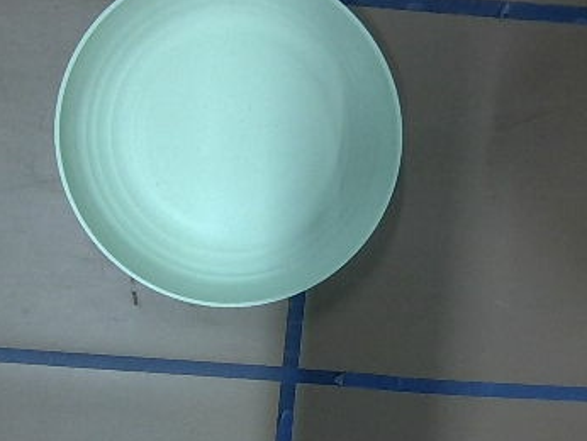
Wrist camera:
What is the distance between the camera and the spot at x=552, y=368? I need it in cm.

Roughly 51.9cm from the viewpoint.

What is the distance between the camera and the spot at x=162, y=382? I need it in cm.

It's roughly 50.9cm from the lens.

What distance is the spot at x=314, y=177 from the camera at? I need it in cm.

Roughly 48.1cm.

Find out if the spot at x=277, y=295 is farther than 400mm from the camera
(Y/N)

Y.

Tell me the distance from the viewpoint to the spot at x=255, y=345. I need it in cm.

Approximately 50.7cm.

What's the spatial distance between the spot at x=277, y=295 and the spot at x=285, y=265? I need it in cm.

Somewhere around 2.0cm.

